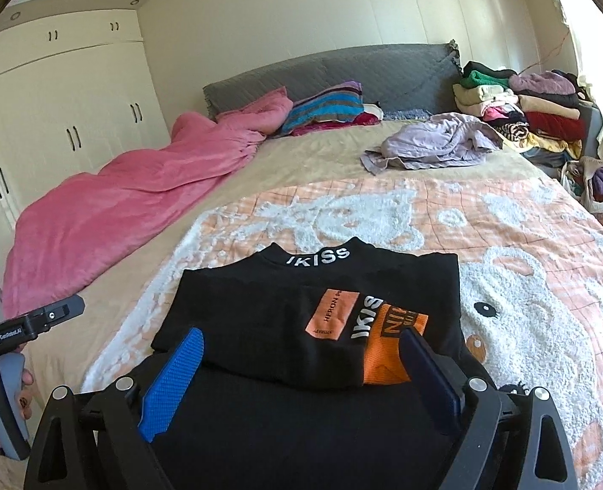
### Please tell me the depth of the crumpled lilac garment at (435,142) as seen from the camera.
[A] 2747 millimeters [B] 1380 millimeters [C] 693 millimeters
[C]

### Out of the surface at (300,447) and the headboard at (345,75), which is closer in?
[A] the headboard at (345,75) [B] the surface at (300,447)
[B]

### Judge whether the surface at (178,86) lies more than 1500 millimeters away from the camera.
[A] No [B] Yes
[B]

### What's the spatial distance between the headboard at (345,75) and the crumpled lilac garment at (435,142)?
[A] 2471 millimeters [B] 1349 millimeters
[B]

### How far does the surface at (265,416) sit from the surface at (310,136)?
[A] 1493 millimeters [B] 868 millimeters
[A]

### Estimate how far from the lens the surface at (310,136) is.
[A] 330 millimeters [B] 692 millimeters [C] 1450 millimeters
[C]

### distance the surface at (252,412) and the surface at (155,236)
[A] 203 millimeters [B] 445 millimeters [C] 301 millimeters [D] 659 millimeters
[D]

